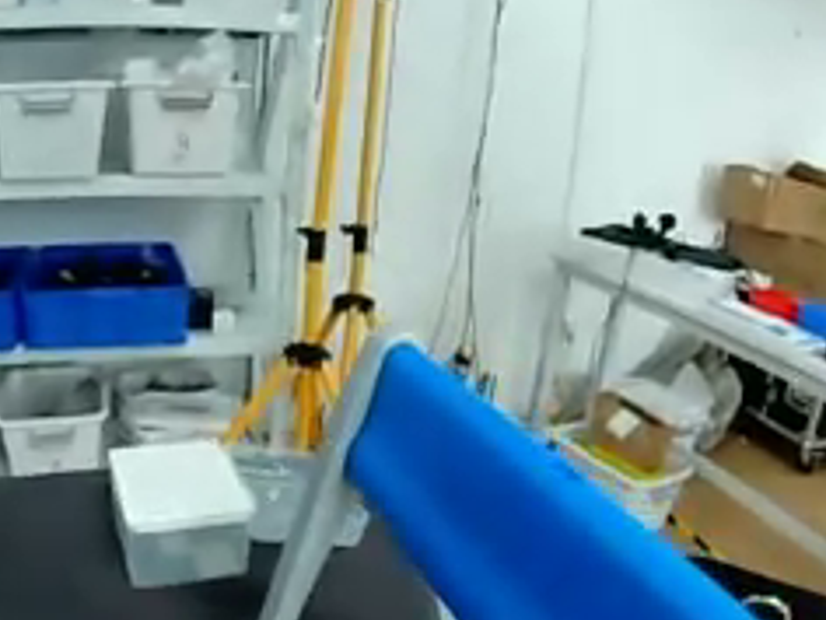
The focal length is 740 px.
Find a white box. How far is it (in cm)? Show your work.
Pixel: (176, 509)
Opposite edges: (118, 521), (254, 502)
Apparent size = √((254 - 118)² + (521 - 502)²) = 137 px
True size ≈ 11.1 cm
Distance = focal length · true size / apparent size = 740 · 11.1 / 137 = 60.0 cm
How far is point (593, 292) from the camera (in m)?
2.85
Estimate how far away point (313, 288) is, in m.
1.81
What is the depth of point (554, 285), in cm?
267.4
